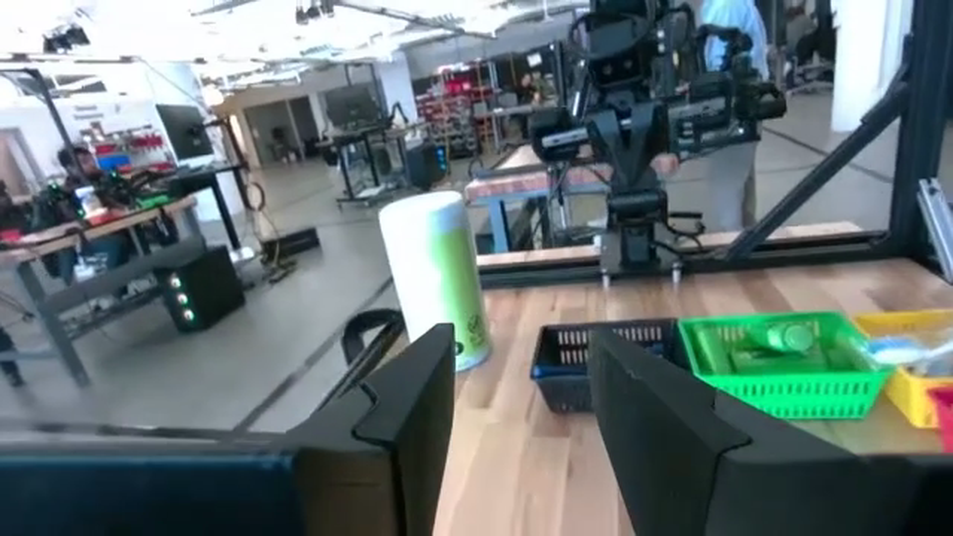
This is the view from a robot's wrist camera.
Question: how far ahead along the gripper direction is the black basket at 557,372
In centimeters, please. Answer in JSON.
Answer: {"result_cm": 33.1}

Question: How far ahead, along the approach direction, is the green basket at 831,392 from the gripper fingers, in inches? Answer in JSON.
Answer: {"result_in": 10.2}

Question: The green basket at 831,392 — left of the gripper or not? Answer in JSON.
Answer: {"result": false}

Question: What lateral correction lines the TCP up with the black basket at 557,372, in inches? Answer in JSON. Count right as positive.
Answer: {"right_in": 2.7}

